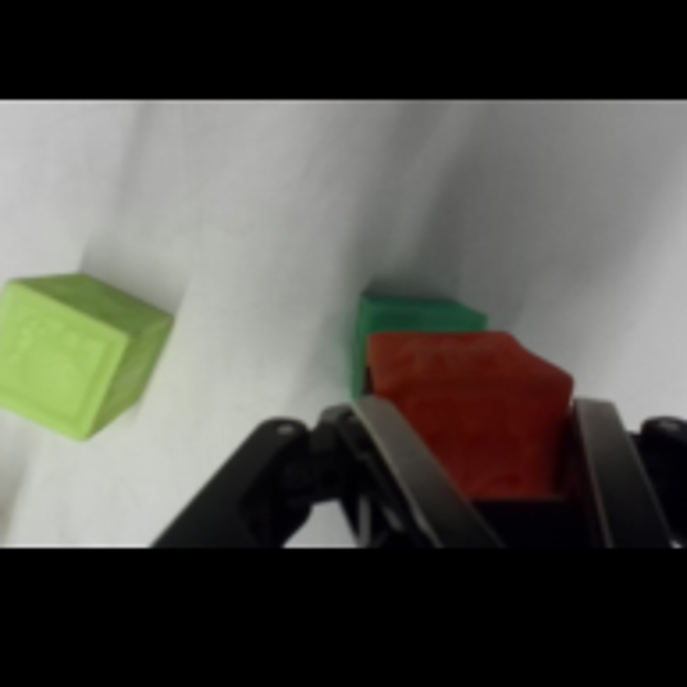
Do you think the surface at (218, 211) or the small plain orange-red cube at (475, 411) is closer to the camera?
The small plain orange-red cube at (475, 411).
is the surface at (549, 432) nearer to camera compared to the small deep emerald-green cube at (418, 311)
Yes.
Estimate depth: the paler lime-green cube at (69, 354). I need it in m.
Approximately 0.190 m.
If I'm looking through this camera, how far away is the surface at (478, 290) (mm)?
Approximately 231 mm.
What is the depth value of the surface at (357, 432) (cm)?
Approximately 10.8 cm.
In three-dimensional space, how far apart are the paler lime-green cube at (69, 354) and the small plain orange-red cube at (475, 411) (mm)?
Approximately 171 mm.
